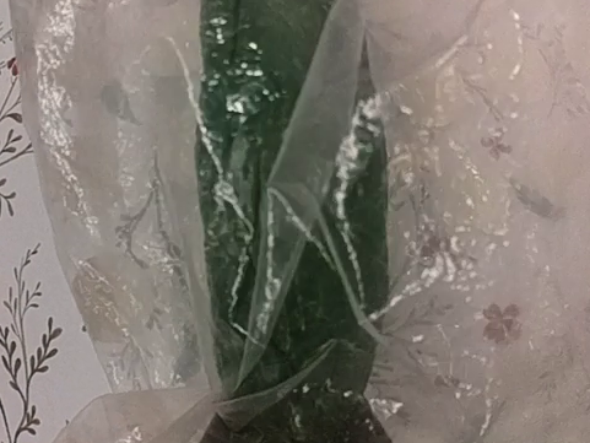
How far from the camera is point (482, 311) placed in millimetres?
137

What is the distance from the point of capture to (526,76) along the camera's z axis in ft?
0.499

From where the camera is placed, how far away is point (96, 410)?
0.140 m

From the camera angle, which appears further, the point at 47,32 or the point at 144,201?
the point at 47,32

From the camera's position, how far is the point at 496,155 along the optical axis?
147 millimetres

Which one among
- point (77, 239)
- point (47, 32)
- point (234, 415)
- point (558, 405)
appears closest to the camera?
point (234, 415)

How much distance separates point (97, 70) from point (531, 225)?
0.192 metres

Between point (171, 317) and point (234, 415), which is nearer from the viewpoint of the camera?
point (234, 415)

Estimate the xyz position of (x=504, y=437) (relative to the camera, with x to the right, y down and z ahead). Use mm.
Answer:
(77, 80, 127)

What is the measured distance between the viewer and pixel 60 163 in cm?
15.9

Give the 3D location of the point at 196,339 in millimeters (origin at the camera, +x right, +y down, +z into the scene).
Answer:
(-34, 41, 140)

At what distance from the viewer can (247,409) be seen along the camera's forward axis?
3.47 inches

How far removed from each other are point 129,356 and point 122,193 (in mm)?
62

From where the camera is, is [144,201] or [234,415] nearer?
[234,415]

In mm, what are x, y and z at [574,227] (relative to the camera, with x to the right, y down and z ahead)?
(109, 4, 139)

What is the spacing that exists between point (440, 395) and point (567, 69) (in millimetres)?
147

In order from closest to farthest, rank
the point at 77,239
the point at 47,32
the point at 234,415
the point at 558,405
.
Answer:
the point at 234,415 → the point at 558,405 → the point at 77,239 → the point at 47,32

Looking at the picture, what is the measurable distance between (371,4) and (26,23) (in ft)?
0.607

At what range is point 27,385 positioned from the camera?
0.474ft

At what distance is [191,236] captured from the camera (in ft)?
0.479

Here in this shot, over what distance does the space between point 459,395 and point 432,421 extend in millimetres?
13

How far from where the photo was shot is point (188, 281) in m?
0.144

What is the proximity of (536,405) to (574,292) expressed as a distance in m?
0.045
